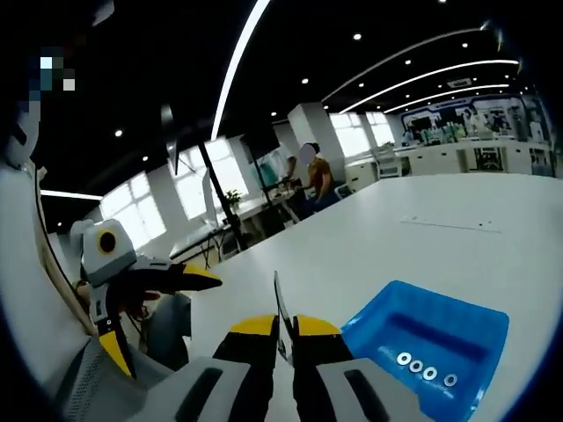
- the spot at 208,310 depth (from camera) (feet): 1.2
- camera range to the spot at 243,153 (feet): 14.2
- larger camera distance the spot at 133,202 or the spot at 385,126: spot at 385,126
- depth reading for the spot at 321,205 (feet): 6.8
